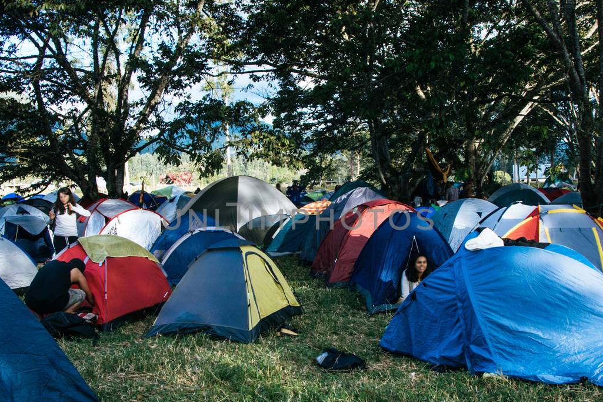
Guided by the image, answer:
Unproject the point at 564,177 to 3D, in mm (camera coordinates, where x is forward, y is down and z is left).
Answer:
(31292, -1226, -14043)

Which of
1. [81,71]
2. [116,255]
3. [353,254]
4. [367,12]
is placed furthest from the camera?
[81,71]

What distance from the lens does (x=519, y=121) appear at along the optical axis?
18.7 metres

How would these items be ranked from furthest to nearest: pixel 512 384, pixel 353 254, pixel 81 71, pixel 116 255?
pixel 81 71, pixel 353 254, pixel 116 255, pixel 512 384

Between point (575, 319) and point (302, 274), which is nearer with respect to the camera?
point (575, 319)

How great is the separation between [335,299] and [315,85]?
32.5ft

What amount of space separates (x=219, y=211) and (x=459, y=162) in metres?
7.74

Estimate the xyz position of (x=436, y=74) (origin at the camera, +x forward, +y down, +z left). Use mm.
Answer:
(13198, -2829, -3038)

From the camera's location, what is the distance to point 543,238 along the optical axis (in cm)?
730

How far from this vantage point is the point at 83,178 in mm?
17571

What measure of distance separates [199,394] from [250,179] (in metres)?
9.88

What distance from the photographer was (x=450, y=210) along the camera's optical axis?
34.8 feet

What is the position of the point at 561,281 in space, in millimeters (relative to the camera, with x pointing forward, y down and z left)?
(4895, 681, -2183)

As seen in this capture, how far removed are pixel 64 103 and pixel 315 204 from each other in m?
8.72

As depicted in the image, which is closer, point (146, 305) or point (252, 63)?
point (146, 305)

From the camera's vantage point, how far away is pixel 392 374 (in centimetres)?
497

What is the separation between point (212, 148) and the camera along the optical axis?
1745 cm

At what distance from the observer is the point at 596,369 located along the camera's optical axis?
456cm

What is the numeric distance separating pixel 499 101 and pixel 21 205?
42.3 ft

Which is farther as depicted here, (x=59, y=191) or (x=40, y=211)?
(x=40, y=211)

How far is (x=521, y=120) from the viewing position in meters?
19.1

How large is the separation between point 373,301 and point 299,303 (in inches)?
38.4

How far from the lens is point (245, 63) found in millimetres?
17697
